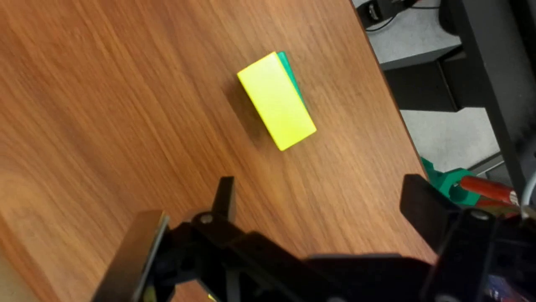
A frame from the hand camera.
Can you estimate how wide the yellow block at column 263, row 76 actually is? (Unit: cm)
2.8
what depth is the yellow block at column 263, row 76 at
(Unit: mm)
197
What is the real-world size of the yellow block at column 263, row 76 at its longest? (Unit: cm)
5.8
